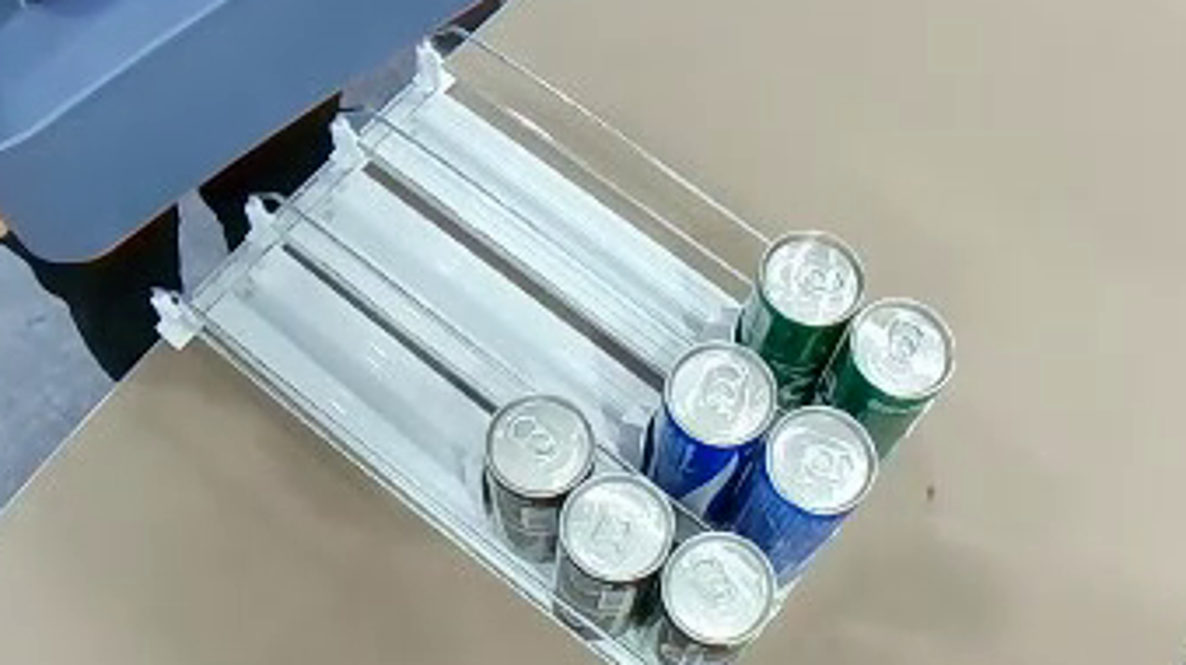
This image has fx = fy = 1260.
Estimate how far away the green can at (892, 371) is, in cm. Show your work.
Real span ≈ 4.8 cm
Edge pixels: (849, 337), (928, 399)
Span in pixels = √((928 - 849)² + (399 - 337)²) = 100 px
Depth = focal length · real span / span in pixels = 1260 · 4.8 / 100 = 60.5 cm
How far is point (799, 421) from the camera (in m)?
0.562
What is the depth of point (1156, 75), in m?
0.819
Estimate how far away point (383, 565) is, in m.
0.678
